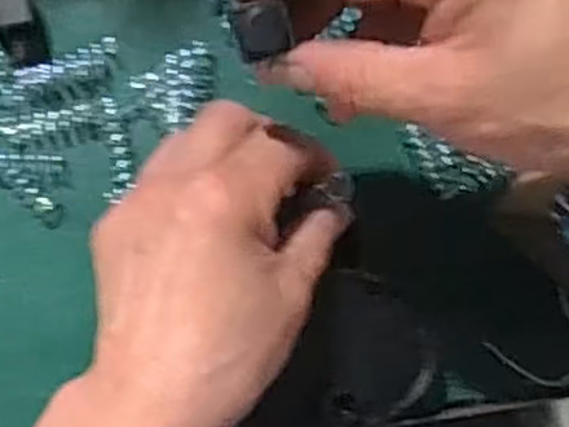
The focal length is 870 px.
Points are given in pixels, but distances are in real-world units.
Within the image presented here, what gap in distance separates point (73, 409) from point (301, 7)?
0.154m

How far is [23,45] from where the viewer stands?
1.180ft

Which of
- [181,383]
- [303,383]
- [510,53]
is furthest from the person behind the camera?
[303,383]

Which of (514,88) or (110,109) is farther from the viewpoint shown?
(110,109)

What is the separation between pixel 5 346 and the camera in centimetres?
36.4

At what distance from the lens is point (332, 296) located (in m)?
0.357

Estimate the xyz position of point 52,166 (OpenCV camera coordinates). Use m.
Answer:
(-0.099, -0.020, 0.365)

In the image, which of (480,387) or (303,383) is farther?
(480,387)

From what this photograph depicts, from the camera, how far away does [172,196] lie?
0.920 feet

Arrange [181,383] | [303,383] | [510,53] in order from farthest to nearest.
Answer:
1. [303,383]
2. [181,383]
3. [510,53]

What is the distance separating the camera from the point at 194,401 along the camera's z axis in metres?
0.272

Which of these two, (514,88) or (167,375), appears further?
(167,375)

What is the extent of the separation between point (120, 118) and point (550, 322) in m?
0.213

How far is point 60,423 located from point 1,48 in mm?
166

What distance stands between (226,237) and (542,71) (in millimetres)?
104

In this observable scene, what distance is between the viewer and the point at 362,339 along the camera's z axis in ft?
1.174

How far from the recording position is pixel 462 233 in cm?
39.4

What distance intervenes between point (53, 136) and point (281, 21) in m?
0.141

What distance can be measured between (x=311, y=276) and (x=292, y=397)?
0.242 feet

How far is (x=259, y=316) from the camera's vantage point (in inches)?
11.02

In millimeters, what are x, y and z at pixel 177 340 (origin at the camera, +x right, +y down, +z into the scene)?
(-34, 40, 274)

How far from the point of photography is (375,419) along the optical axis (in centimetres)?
35.7

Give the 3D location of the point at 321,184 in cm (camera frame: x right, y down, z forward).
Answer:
(1.4, -1.1, 32.8)
